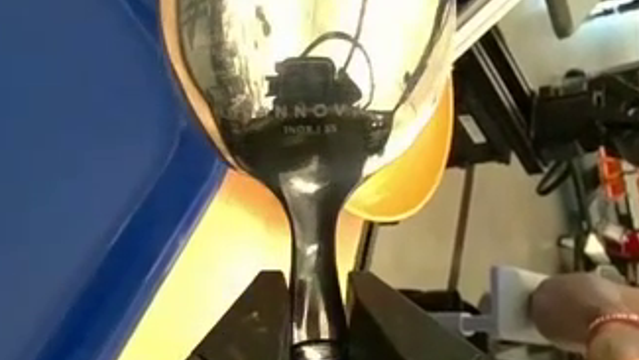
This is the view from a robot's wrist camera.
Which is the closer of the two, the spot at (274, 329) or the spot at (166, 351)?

the spot at (274, 329)

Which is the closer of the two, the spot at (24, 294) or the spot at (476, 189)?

the spot at (24, 294)

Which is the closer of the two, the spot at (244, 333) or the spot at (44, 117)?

the spot at (244, 333)

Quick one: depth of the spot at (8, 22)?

9.8 inches

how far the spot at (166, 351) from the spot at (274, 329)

9.2 inches

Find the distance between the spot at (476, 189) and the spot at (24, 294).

102.4 inches

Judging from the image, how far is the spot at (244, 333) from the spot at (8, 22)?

8.8 inches

